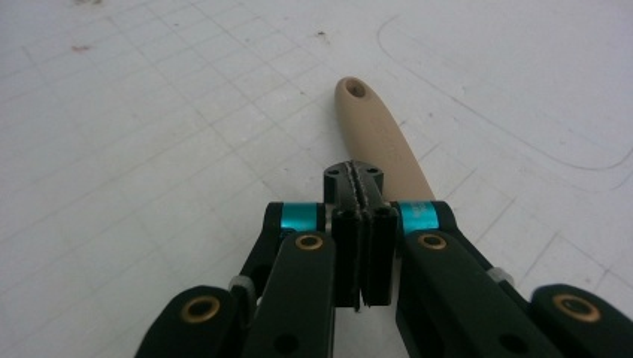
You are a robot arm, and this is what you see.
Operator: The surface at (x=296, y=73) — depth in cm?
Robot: Approximately 17.4 cm.
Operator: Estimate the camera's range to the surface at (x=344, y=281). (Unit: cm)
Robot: Approximately 7.5 cm.
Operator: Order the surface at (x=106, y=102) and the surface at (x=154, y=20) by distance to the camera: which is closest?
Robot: The surface at (x=106, y=102).
